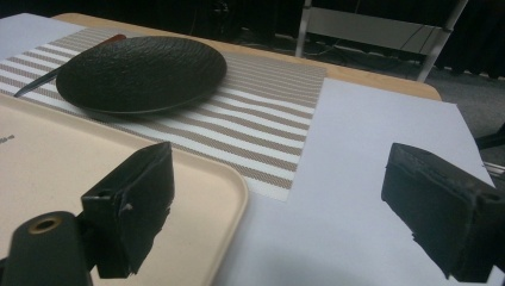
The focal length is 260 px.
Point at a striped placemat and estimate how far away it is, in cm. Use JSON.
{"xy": [242, 128], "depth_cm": 29.3}
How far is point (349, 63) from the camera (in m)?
1.866
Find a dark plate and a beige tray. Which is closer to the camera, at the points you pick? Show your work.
Dark plate: pixel (141, 74), depth: about 35.5 cm
Beige tray: pixel (63, 150), depth: about 24.9 cm
Depths: 24.9 < 35.5
Closer to the camera: beige tray
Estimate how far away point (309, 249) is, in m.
0.194
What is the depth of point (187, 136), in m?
0.277
